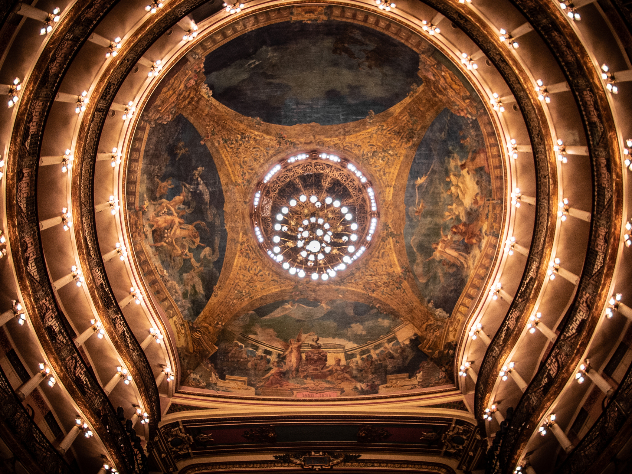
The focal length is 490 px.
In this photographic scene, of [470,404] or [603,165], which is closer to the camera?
[603,165]

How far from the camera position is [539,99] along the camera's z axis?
14794 millimetres

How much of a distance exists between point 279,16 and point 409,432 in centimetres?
1611

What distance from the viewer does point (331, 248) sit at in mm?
23092

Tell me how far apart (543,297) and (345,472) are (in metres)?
9.61

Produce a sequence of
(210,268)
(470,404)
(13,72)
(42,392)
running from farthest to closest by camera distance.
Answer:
(210,268) > (470,404) > (42,392) > (13,72)

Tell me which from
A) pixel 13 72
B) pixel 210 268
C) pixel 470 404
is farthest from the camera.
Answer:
pixel 210 268

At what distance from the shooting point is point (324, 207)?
23296 millimetres

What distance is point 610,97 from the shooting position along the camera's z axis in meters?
12.3

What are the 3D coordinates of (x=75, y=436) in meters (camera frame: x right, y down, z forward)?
(-7.21, 5.96, 14.64)

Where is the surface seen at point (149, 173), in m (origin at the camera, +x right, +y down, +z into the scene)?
(-6.68, -2.52, 19.56)

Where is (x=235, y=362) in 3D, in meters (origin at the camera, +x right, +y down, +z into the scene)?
(-3.42, 5.32, 20.79)

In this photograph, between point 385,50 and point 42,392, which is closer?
point 42,392

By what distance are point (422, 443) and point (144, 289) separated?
1214 centimetres

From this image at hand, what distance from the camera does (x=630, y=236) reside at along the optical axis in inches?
501

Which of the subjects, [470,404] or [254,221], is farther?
[254,221]

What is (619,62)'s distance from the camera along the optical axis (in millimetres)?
11863

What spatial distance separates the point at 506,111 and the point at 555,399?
949cm

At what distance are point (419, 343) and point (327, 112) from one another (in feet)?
35.1

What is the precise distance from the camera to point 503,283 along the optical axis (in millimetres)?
18403

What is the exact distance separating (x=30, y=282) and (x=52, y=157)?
376cm

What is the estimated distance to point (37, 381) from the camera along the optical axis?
13.7 meters

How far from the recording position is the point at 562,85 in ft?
45.3
